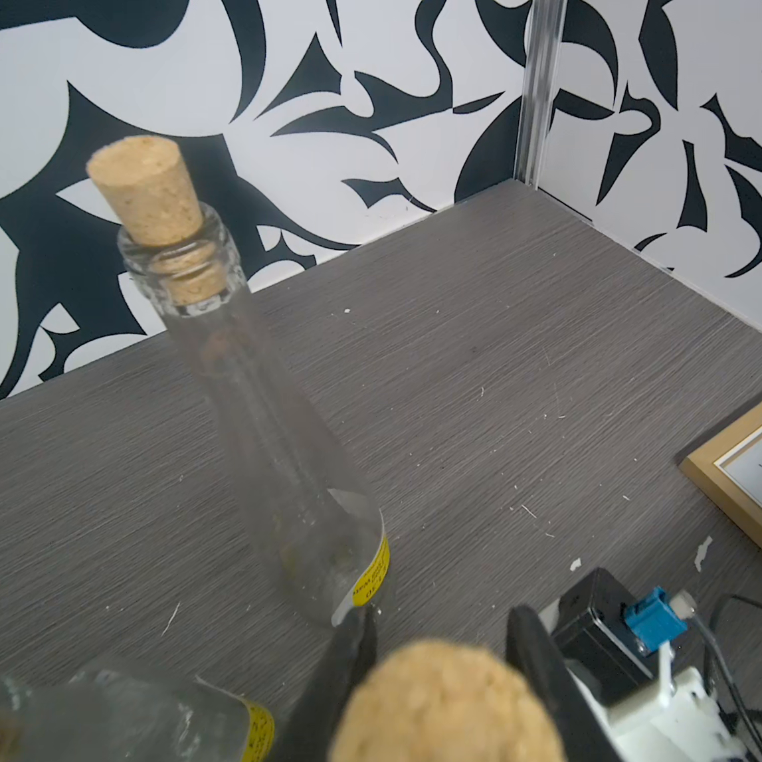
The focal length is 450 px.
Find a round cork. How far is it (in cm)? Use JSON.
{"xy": [472, 743], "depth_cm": 5.8}
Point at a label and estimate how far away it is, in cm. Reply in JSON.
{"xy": [255, 721], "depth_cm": 22.3}
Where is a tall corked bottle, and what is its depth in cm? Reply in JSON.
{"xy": [308, 505], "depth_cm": 21.5}
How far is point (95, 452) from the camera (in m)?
0.455
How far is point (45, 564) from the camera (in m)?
0.387
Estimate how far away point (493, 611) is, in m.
0.360
